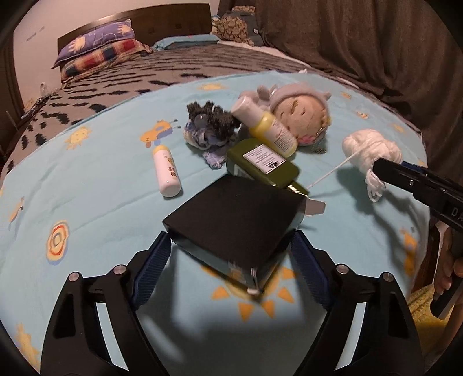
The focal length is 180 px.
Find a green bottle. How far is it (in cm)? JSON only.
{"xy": [260, 163], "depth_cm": 15.0}
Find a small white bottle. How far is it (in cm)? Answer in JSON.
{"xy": [165, 171], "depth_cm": 15.4}
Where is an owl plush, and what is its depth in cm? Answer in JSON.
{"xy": [301, 116], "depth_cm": 17.0}
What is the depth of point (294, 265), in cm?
11.6
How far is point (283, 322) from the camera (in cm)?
8.9
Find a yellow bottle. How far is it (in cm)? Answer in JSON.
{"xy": [266, 127], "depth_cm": 16.4}
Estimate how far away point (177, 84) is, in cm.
36.4
